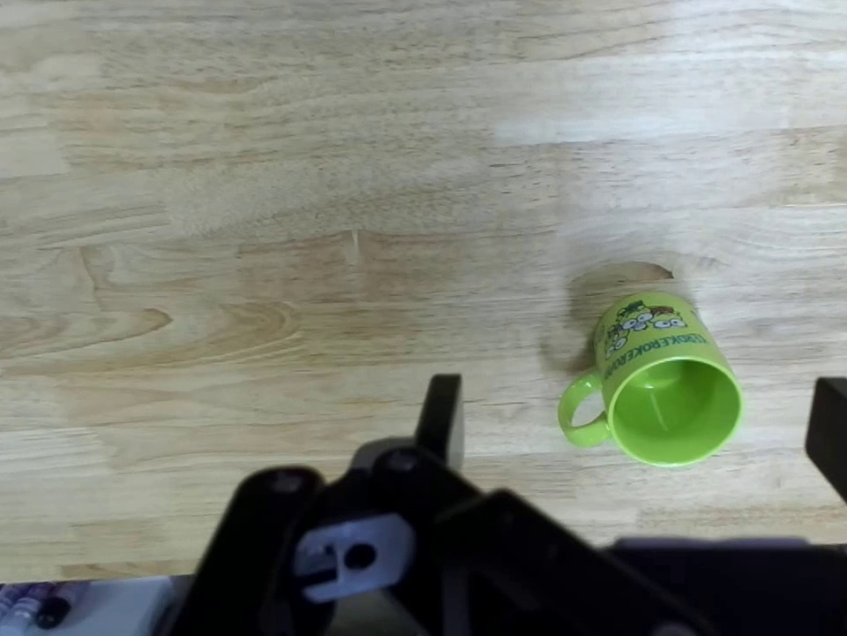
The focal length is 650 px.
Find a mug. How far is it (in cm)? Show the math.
Position in the image: (685, 418)
Edge pixels: (637, 459), (678, 297)
Size in the image = √((678 − 637)² + (459 − 297)²) = 167 px
Real size ≈ 11.7 cm
Depth = focal length × real size / size in the image = 650 × 11.7 / 167 = 45.5 cm
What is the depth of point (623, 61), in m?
0.40
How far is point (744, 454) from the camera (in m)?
0.54
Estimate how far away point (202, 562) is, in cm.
9.0
